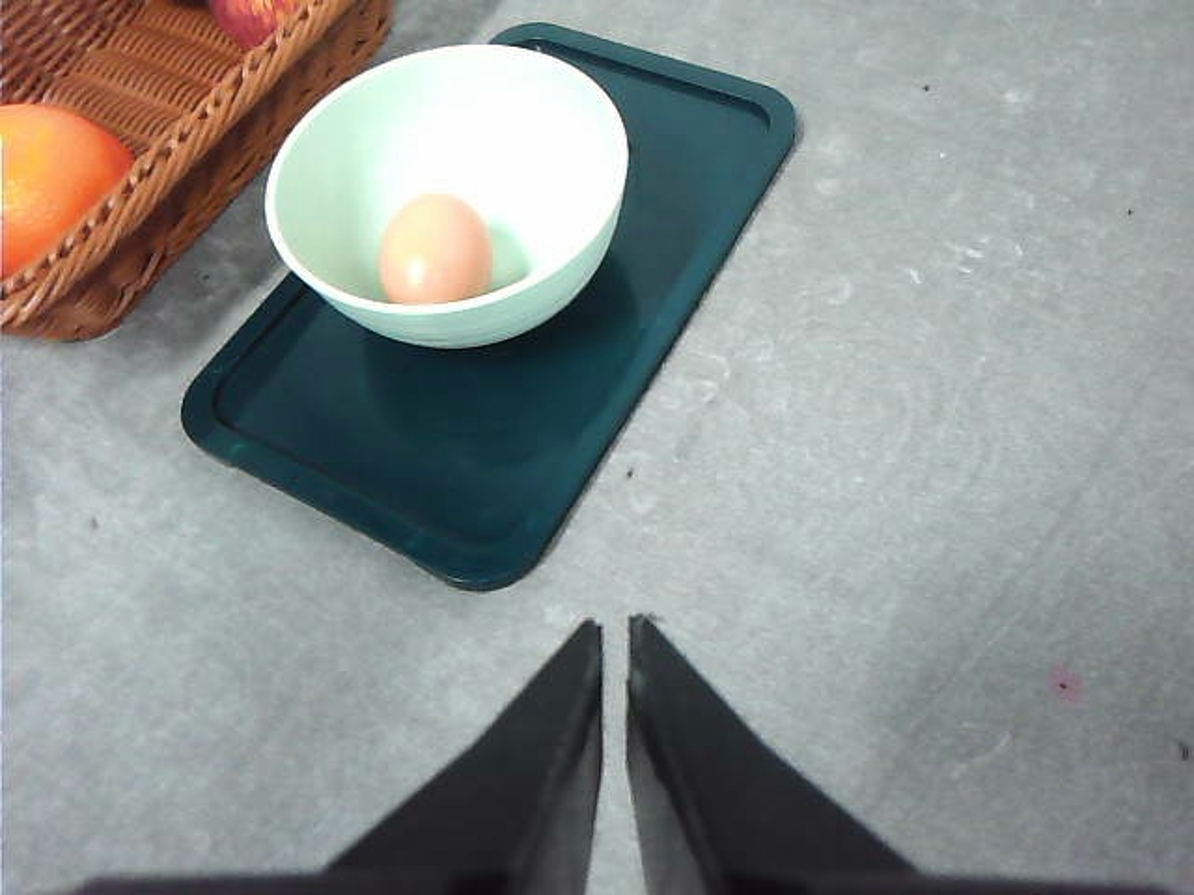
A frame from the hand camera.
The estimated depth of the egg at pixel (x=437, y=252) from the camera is 309 millimeters.
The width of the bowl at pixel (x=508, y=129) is 128 millimeters.
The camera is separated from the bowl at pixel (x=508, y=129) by 352 millimeters.
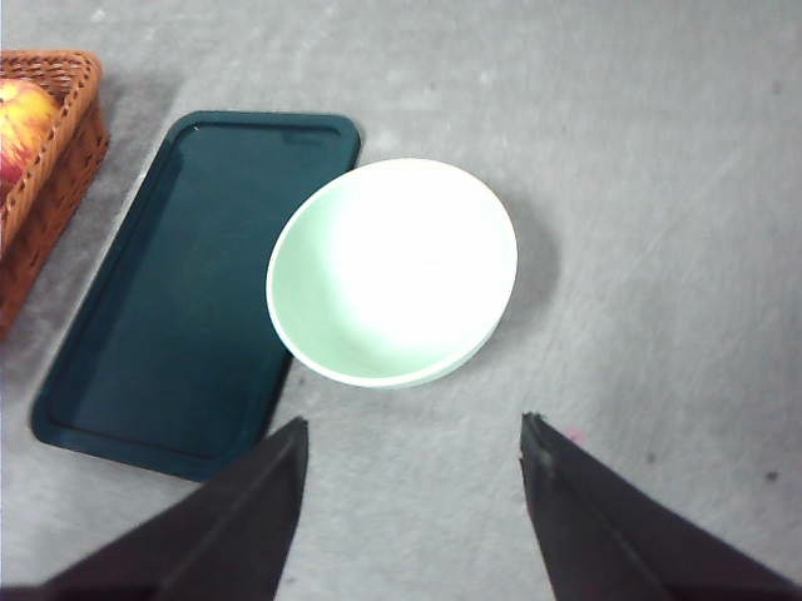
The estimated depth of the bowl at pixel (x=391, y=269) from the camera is 366 millimeters.
